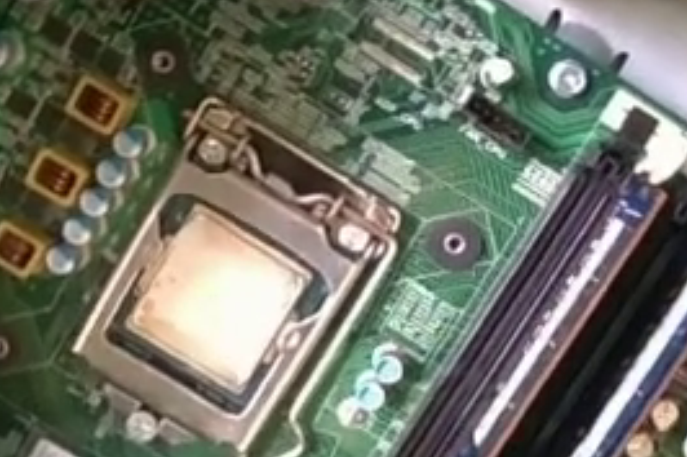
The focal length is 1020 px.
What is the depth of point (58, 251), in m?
0.221
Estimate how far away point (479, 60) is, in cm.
22.2
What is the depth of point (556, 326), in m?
0.209
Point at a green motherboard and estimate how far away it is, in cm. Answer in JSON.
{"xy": [156, 171], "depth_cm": 22.3}
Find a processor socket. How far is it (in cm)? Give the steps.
Position in the image: (259, 256)
Endpoints: (170, 416), (312, 155)
Span in pixels = √((312 - 170)² + (416 - 155)²) = 297 px
Actual span ≈ 6.7 cm
Distance from the camera = focal length · actual span / span in pixels = 1020 · 6.7 / 297 = 23.0 cm
